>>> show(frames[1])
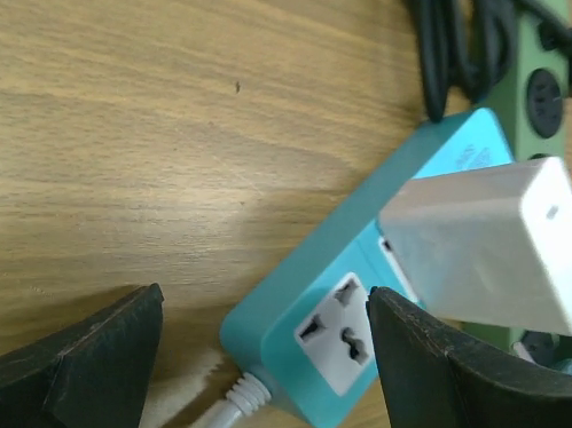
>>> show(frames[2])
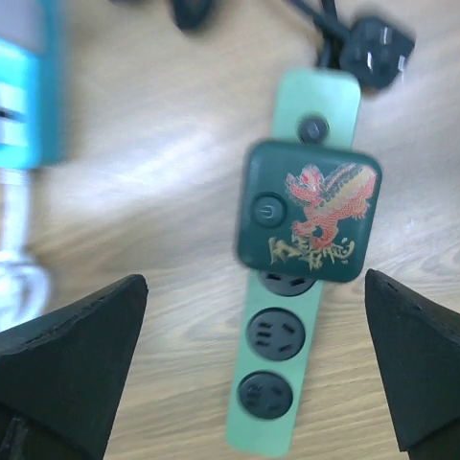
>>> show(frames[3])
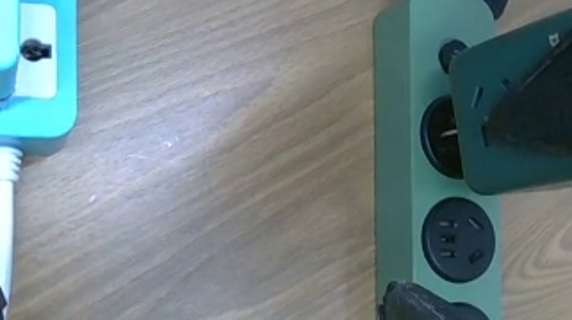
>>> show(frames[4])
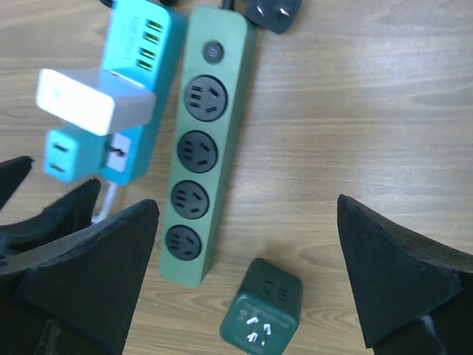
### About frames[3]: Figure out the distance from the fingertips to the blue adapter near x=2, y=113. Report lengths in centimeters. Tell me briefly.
My estimate: 12.2 centimeters.

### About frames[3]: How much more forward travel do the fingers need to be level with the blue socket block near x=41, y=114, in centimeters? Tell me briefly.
The blue socket block near x=41, y=114: 9.8 centimeters.

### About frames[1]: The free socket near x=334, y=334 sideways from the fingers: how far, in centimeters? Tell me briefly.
2.4 centimeters right, approximately.

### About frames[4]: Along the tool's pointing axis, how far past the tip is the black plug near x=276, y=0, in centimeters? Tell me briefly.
About 14.8 centimeters, forward only.

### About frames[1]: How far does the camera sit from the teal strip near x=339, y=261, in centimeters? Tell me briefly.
Looks like 16.0 centimeters.

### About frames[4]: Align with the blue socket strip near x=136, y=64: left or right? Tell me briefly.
Left, as far as I can tell.

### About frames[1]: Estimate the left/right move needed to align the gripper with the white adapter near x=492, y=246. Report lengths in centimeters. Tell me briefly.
7.0 centimeters right, roughly.

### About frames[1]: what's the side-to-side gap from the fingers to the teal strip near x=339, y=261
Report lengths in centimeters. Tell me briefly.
Estimate: 2.6 centimeters right.

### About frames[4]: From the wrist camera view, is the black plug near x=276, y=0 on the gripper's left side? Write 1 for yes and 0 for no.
0

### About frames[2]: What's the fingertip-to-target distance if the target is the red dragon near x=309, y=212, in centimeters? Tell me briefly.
About 3.8 centimeters from the red dragon near x=309, y=212.

